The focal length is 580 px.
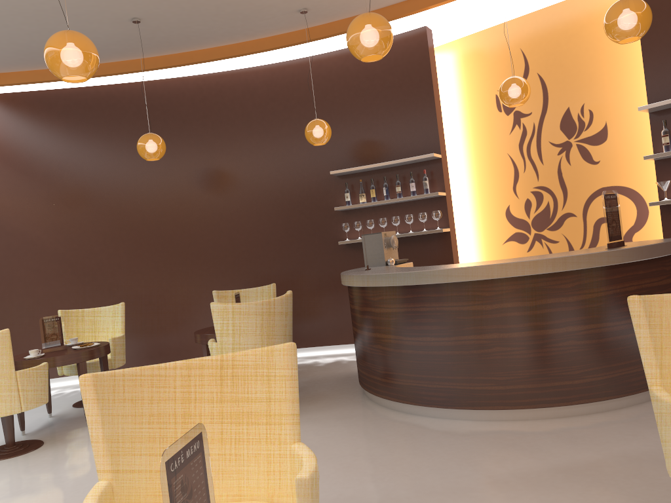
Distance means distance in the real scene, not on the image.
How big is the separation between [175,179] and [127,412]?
596 cm

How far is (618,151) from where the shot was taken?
6.30 metres

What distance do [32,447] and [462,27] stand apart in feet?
21.2

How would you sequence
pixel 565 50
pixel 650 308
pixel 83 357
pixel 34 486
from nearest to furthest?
pixel 650 308, pixel 34 486, pixel 83 357, pixel 565 50

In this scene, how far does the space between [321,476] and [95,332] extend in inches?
161

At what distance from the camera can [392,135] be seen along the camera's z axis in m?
7.08

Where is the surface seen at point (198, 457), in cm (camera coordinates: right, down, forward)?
(-27, 41, 114)

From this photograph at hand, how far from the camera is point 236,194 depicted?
7588 mm

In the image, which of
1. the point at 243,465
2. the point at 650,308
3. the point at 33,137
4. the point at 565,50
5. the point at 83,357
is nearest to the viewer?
the point at 243,465

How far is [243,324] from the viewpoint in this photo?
4.65 meters

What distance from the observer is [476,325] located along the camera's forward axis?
4.05 meters

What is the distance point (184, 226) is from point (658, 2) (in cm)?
576

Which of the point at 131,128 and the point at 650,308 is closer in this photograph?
the point at 650,308

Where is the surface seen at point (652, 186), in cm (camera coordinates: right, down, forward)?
(334, -68, 611)

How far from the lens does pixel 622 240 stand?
4.26m

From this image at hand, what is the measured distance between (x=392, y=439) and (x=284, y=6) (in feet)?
15.3

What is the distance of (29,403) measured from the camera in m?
4.58

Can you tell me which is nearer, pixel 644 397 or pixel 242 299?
pixel 644 397

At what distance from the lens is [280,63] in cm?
748

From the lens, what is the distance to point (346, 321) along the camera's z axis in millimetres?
7386

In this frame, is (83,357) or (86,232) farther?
(86,232)

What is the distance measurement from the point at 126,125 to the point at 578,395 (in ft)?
20.6

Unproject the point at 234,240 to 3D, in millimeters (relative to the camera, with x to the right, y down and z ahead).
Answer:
(-1323, -141, 7595)
